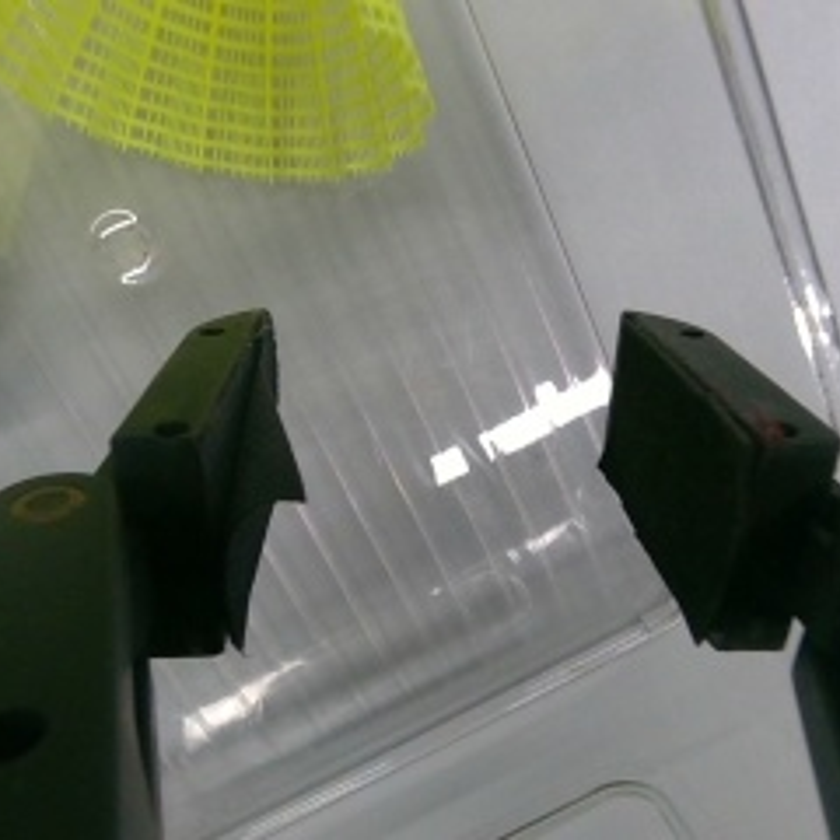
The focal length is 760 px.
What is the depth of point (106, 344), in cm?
14.5
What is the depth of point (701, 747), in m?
0.19
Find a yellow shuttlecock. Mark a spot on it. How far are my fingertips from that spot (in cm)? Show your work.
Where the fingertips would meet: at (440, 387), depth ≈ 10.8 cm
Yellow shuttlecock: at (260, 89), depth ≈ 13.2 cm
Forward = object depth − fingertip depth = 13.2 − 10.8 = 2.4 cm
Right of the fingertips ≈ -3.0 cm
Down from the fingertips ≈ -5.3 cm
Distance = √(forward² + right² + down²) = √(2.4² + (-3.0)² + (-5.3)²) = 6.5 cm
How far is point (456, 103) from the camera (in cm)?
14.4
